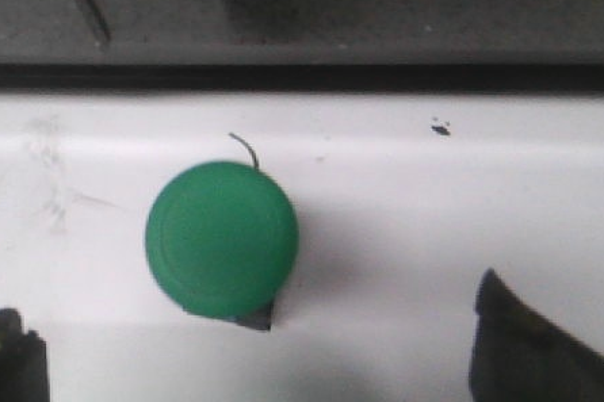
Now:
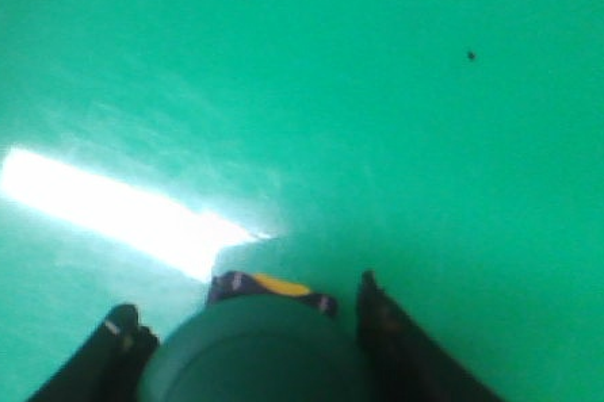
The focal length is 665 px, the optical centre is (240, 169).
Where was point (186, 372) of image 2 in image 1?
moved
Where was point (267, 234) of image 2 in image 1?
out of view
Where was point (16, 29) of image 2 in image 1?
out of view
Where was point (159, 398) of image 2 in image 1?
moved
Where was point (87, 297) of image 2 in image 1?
out of view
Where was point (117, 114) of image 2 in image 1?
out of view
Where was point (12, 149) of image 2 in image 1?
out of view
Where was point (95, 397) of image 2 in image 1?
on the gripper
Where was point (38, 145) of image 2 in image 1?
out of view
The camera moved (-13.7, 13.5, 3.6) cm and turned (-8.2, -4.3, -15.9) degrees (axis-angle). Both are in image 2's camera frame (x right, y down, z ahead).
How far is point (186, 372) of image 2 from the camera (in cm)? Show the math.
Match in image 1: it moved, so can't triangulate
Depth by eye ≈ 9.1 cm
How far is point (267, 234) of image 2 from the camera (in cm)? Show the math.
Match in image 1: out of view, so can't triangulate
Depth by eye ≈ 18.4 cm
